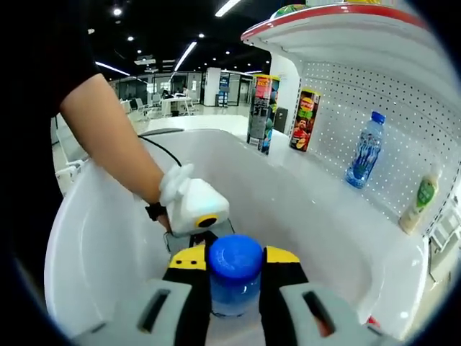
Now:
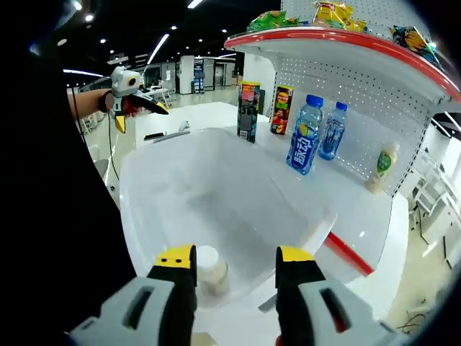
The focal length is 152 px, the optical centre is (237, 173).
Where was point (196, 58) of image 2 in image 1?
[222, 71]
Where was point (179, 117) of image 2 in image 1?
[194, 124]
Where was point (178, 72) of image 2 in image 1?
[204, 83]
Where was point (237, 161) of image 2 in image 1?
[237, 176]
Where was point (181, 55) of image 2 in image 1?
[208, 66]
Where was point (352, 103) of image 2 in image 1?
[388, 116]
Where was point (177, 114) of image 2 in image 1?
[193, 121]
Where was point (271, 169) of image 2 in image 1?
[284, 193]
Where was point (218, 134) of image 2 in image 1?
[219, 137]
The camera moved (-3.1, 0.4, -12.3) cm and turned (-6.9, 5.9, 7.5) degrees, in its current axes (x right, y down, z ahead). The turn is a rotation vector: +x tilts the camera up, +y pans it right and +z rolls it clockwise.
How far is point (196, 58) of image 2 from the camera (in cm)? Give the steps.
Same point in image 1: (222, 71)
Lens distortion: too large to triangulate
Depth: about 541.6 cm
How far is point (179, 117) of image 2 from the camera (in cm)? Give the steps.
Same point in image 1: (194, 124)
Lens distortion: too large to triangulate
Depth: about 132.6 cm
